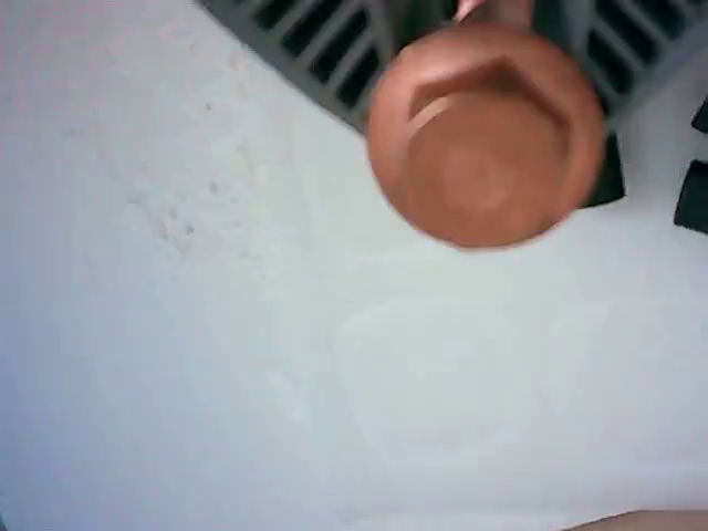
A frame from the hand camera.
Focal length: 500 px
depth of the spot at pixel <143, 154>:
27.8 cm
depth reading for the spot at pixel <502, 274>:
27.3 cm
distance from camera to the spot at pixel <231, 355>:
27.1 cm
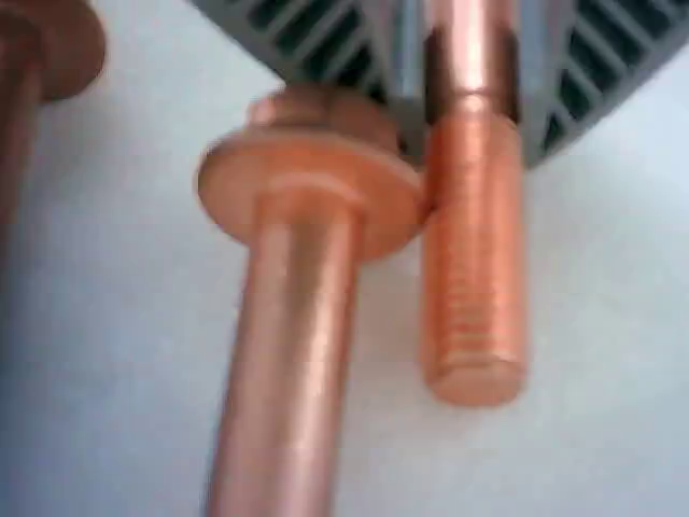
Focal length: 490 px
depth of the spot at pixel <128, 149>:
12.1 cm
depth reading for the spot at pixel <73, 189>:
13.0 cm
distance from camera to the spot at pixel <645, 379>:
12.2 cm
